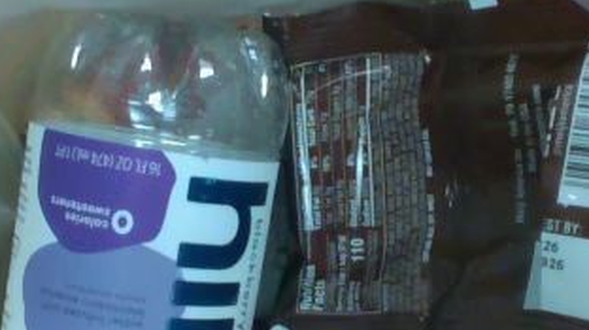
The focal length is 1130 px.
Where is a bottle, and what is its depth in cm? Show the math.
Position in the image: (157, 131)
Edge pixels: (9, 274), (253, 312)
Apparent size = √((253 - 9)² + (312 - 274)²) = 247 px
True size ≈ 7.0 cm
Depth = focal length · true size / apparent size = 1130 · 7.0 / 247 = 32.0 cm
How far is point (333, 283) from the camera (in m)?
0.328
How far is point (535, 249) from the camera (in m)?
0.298
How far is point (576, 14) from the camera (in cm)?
29.1
